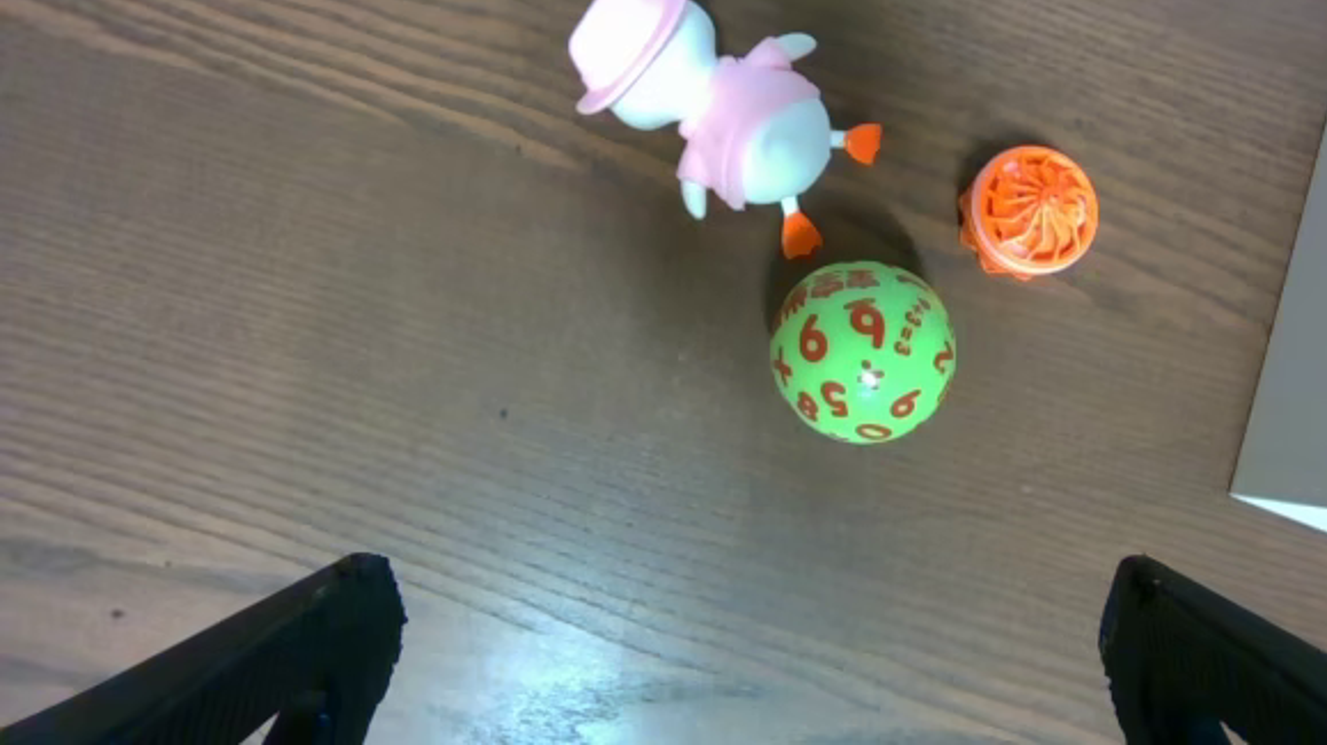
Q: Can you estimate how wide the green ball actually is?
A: 6.2 cm
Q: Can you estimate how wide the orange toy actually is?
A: 5.4 cm
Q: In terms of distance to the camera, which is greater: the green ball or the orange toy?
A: the orange toy
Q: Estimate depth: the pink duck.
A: 27.8 cm
